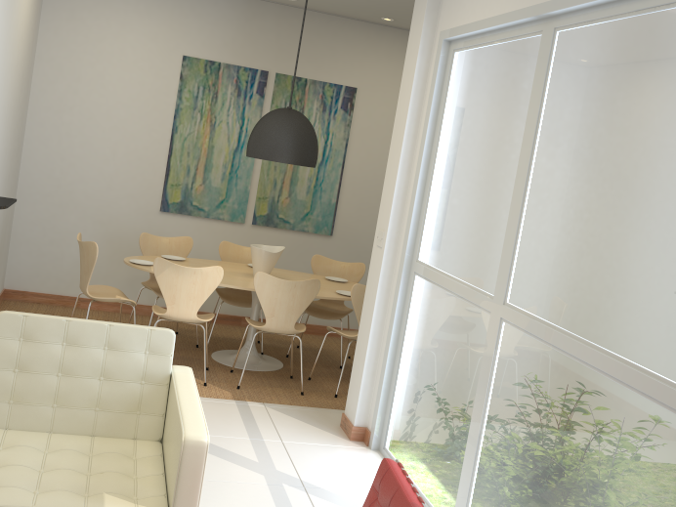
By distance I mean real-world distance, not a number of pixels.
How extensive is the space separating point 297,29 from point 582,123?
5142 millimetres

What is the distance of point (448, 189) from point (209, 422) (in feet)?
7.08

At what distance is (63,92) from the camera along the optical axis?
795 cm

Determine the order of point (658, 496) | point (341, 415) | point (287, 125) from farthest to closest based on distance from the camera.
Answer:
point (287, 125), point (341, 415), point (658, 496)

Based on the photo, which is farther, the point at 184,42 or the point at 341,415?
the point at 184,42

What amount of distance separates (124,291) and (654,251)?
6.15 m

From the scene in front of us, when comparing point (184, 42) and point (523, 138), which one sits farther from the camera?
point (184, 42)

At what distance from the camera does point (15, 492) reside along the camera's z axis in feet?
10.4

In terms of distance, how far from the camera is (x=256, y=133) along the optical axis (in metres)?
6.99

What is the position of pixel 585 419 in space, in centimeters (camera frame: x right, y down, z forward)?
(97, 65, 341)

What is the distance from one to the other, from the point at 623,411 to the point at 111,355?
7.13ft

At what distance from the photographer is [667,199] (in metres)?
3.07

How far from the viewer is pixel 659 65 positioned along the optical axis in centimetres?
322

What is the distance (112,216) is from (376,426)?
12.6ft

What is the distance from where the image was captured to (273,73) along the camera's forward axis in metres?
8.37

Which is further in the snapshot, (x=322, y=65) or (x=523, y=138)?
(x=322, y=65)

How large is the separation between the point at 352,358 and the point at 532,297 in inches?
170

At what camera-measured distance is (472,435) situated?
4.34 meters

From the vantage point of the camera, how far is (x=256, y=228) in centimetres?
857

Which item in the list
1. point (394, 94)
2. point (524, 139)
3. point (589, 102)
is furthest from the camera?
point (394, 94)

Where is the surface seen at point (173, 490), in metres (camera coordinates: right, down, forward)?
(-0.61, 0.88, 3.23)

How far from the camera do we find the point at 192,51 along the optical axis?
26.8ft

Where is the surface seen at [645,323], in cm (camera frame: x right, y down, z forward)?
(110, 25, 311)
